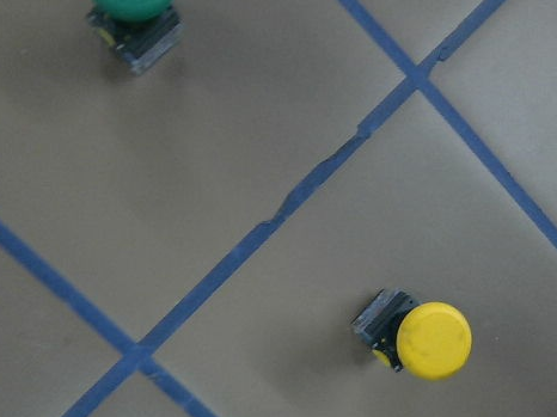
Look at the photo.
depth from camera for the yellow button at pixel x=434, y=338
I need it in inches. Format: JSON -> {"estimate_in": 10.6}
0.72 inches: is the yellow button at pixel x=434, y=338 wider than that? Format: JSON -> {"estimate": true}
